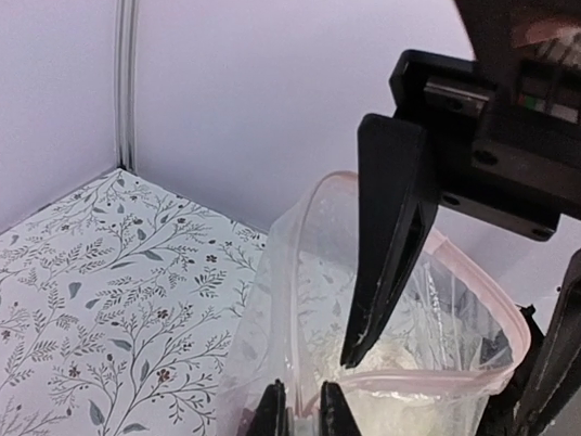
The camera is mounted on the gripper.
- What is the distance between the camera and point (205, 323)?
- I'd estimate 44.7 cm.
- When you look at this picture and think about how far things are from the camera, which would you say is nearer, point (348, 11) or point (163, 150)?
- Point (348, 11), it seems.
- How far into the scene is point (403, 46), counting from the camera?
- Somewhere near 45.0 cm.
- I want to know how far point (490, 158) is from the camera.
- The depth is 9.7 cm.
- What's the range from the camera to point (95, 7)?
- Estimated at 51.4 cm.
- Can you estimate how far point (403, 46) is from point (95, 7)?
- That's roughly 51.9 cm.
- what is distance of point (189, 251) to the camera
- Its depth is about 55.0 cm.
